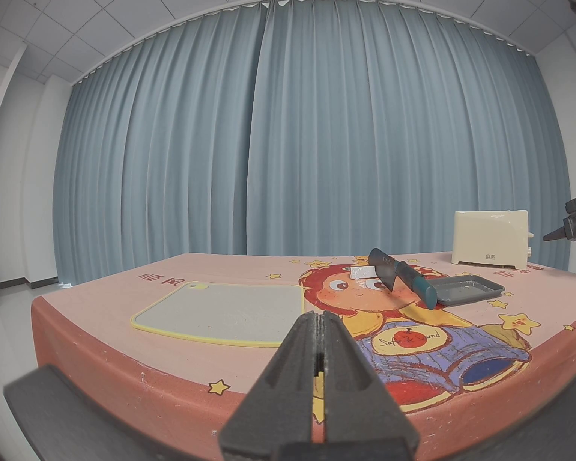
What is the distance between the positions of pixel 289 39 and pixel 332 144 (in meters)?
0.931

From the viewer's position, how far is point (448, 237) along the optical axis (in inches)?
40.66

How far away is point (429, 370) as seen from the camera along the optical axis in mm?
133

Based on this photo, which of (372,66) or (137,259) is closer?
(372,66)

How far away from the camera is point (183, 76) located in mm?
1203

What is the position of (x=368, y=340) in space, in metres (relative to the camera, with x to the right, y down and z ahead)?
(0.092, 0.133, 0.202)

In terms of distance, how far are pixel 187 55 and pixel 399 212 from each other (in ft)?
6.844

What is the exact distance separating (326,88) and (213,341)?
140.8 cm

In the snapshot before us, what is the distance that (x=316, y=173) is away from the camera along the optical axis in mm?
1120

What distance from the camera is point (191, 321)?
0.254 metres

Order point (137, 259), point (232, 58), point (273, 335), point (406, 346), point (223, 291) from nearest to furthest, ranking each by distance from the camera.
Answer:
1. point (406, 346)
2. point (273, 335)
3. point (223, 291)
4. point (232, 58)
5. point (137, 259)

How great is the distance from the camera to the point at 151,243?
1383mm

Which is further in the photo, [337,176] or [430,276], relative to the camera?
[337,176]

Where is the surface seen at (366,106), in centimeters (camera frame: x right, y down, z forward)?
(49.8, -80.9, 105.2)

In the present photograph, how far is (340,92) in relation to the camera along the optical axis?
3.470 feet

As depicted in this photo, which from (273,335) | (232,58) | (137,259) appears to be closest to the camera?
(273,335)

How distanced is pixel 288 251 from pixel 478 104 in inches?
71.75

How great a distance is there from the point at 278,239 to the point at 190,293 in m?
0.840

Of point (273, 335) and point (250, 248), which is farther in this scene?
point (250, 248)

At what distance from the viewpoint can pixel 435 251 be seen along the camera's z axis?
1.046 meters

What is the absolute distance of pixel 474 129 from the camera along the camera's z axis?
90.5 cm

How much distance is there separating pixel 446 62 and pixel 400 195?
1233mm

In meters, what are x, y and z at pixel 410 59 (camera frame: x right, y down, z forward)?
(0.874, -1.267, 0.944)
